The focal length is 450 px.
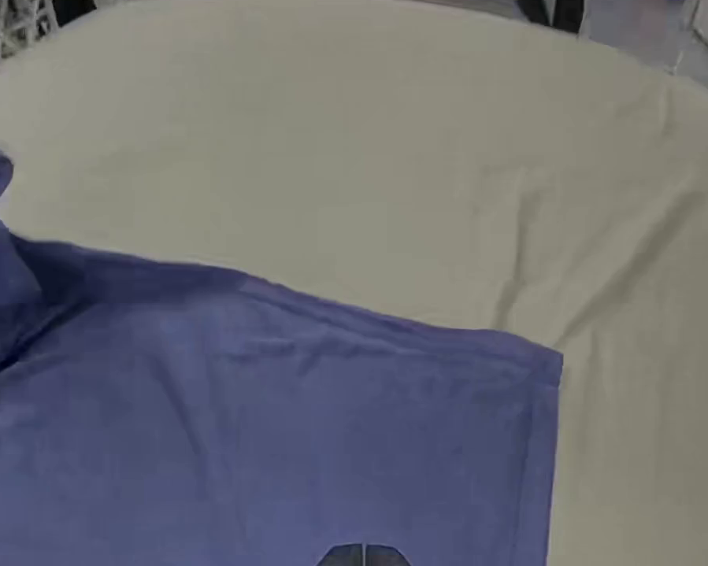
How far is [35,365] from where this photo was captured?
29.0 centimetres

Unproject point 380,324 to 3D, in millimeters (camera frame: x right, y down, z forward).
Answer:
(19, 30, 322)

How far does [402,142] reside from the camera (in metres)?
0.506

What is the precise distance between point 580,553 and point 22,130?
0.885 meters

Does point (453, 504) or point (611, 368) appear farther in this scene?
point (611, 368)

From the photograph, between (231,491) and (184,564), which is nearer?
(184,564)

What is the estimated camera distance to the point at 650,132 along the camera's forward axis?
603 millimetres

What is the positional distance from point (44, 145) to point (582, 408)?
72.4 cm

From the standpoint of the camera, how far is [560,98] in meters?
0.645

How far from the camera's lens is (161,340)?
0.310m

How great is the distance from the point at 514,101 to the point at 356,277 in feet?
1.435

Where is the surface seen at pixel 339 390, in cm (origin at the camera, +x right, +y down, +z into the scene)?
(-1.0, 7.0, 28.6)

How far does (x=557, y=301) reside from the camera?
0.347 metres

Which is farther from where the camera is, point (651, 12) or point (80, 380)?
point (651, 12)

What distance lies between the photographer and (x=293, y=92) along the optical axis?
0.599 m

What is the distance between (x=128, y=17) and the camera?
41.23 inches

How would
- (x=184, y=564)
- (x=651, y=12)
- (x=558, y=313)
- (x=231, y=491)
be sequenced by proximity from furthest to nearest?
1. (x=651, y=12)
2. (x=558, y=313)
3. (x=231, y=491)
4. (x=184, y=564)

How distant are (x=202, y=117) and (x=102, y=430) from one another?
0.431 metres

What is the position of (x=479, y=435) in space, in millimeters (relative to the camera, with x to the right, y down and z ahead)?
(80, 96, 265)

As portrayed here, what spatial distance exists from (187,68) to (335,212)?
0.491 meters

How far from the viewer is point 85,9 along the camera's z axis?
7.588 feet

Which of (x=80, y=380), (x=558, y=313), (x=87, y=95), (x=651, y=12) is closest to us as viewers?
(x=80, y=380)

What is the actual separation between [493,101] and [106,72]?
0.687 metres
